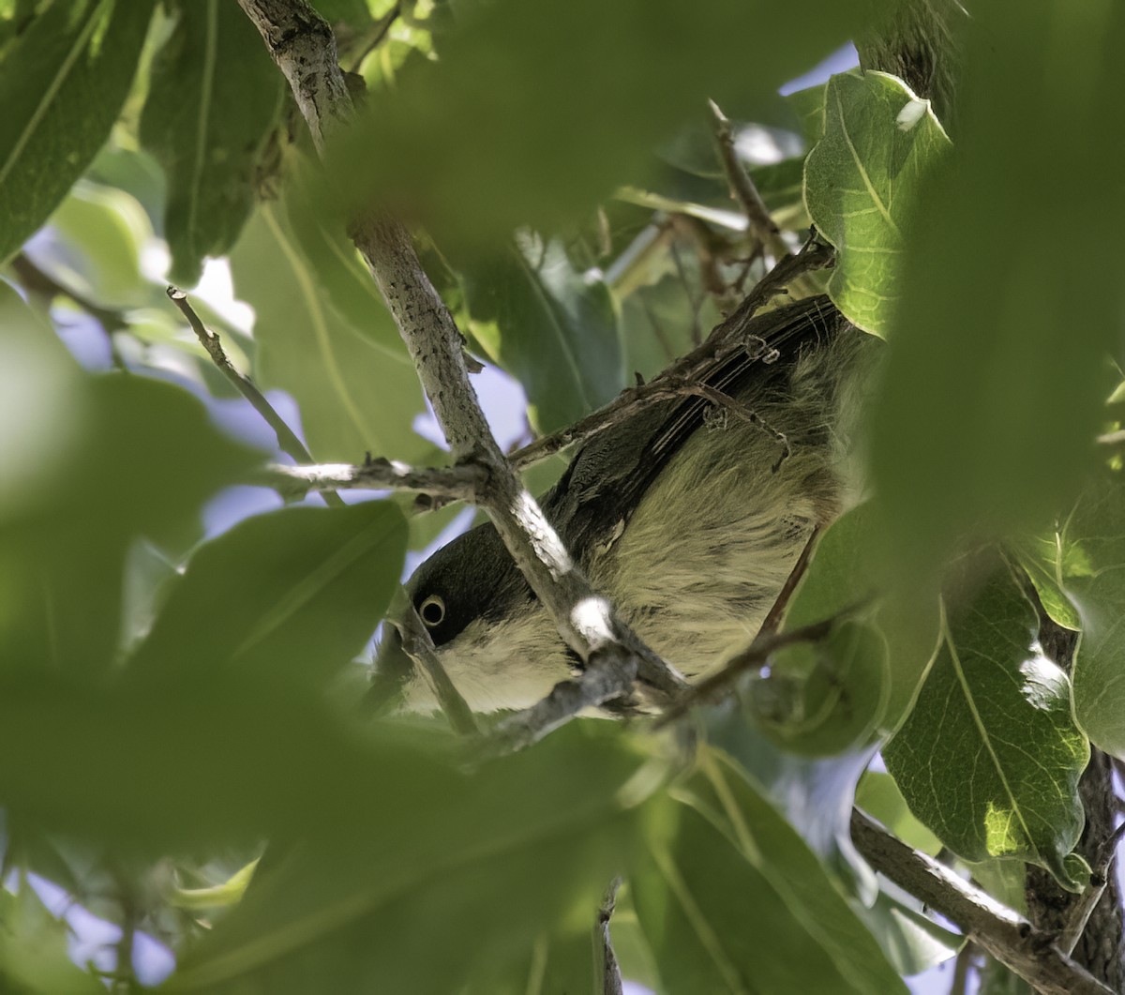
I'm about to grab the small bird perched near (663, 520). How wide is it? Answer in a sentence. The real-world width of the small bird perched near (663, 520) is close to 45 millimetres.
Estimate how far from the lens the thin twig near (679, 369) is. Answer in a sentence. The distance between the lens and the thin twig near (679, 369) is 279 millimetres.
So how far is the green leaf near (994, 735) from the thin twig near (679, 369)? Answer in a sentence. The straight-line distance between the green leaf near (994, 735) and the thin twig near (679, 369) is 72 millimetres.
how wide the thin twig near (679, 369) is? Answer in a sentence. The estimated width of the thin twig near (679, 369) is 4 millimetres.
